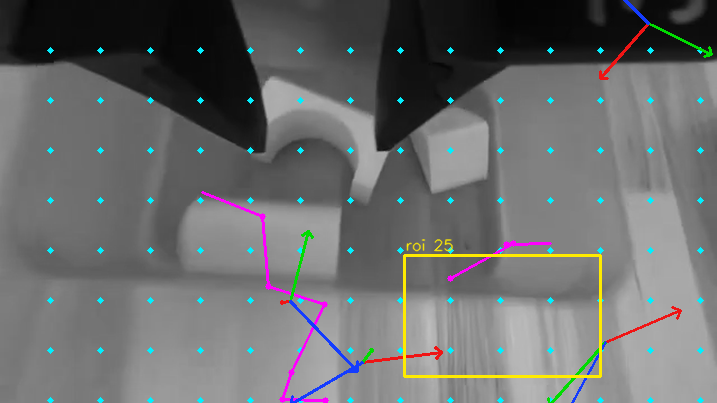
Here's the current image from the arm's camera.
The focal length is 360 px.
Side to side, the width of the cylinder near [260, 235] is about 3 cm.
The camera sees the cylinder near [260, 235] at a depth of 14 cm.
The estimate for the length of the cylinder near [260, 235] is 6 cm.
